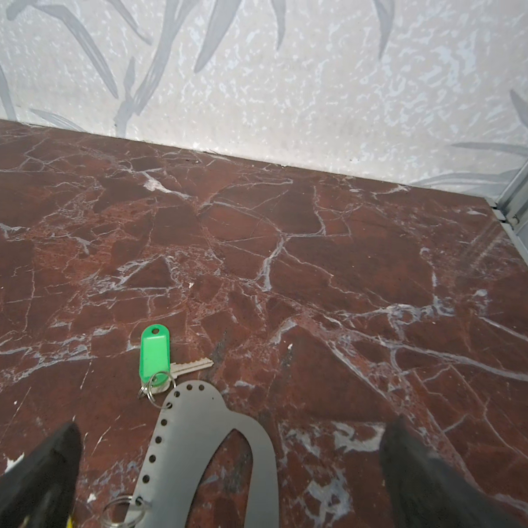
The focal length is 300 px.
(1) Checking alignment with the green key tag seen at x=154, y=357: does the arm go left or right?
Solution: left
(2) what is distance of the green key tag seen at x=154, y=357 to the camera
In mm, please. Just the number.
Solution: 225
